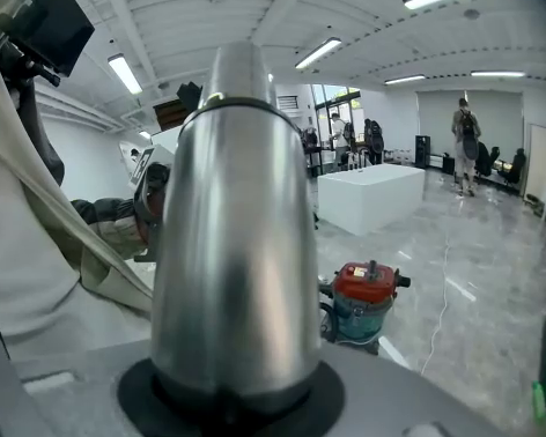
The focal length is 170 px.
Q1. Say the depth of the red-topped vacuum canister at (367, 296).
A1. 0.706m.

Q2. How far away does the spot at (255, 282) sit from the point where this was shot?
A2. 0.051m.

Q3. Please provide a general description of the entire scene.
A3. The photo shows a bright indoor space with white walls, a glossy grey floor and strip lights on the ceiling. A large brushed-metal cylindrical object dominates the foreground, with pale fabric to its left. Several people and a white block-shaped counter are visible in the background.

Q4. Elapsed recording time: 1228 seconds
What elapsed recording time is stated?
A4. 1228 seconds

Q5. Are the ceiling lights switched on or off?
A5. Switched on

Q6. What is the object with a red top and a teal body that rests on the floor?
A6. It appears to be a canister vacuum cleaner.

Q7. Quick one: the point at (235, 222) nearer the lens than the spot at (376, 313)? (yes/no)
A7. Yes.

